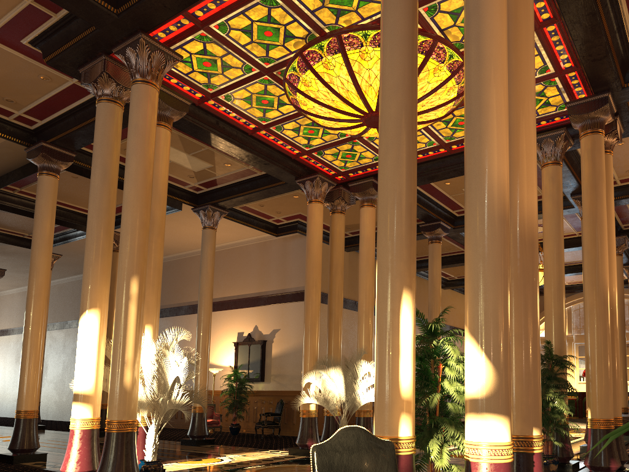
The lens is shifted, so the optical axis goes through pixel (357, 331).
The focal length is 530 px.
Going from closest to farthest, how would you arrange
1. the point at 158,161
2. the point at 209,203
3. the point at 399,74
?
the point at 399,74 < the point at 158,161 < the point at 209,203

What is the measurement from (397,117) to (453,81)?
157 inches

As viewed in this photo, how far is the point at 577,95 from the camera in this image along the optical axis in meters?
8.83

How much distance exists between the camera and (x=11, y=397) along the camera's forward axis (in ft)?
84.4

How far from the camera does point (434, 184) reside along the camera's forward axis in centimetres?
1267

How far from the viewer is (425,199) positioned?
13.5 metres

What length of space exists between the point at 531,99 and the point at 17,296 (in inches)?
1116

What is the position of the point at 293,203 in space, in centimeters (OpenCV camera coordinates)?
(-169, -335, 1403)

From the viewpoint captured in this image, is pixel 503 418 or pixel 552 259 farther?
pixel 552 259

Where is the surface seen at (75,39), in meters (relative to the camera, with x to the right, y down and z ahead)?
(-3.82, -3.90, 7.15)

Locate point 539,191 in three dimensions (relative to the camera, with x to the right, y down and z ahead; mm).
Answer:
(4412, -3414, 13053)

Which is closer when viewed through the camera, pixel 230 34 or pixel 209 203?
pixel 230 34

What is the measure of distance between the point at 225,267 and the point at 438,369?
14.4 meters

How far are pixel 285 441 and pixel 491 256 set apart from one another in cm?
1090

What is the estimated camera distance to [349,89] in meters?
7.88

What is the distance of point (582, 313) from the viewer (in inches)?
959

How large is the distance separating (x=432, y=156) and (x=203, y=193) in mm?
5803

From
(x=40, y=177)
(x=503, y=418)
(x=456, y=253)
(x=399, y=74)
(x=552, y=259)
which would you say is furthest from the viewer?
(x=456, y=253)

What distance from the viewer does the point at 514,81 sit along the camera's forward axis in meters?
4.98

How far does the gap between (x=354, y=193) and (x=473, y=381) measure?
28.1ft

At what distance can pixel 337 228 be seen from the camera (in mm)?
12123

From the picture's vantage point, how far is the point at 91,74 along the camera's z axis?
7509mm
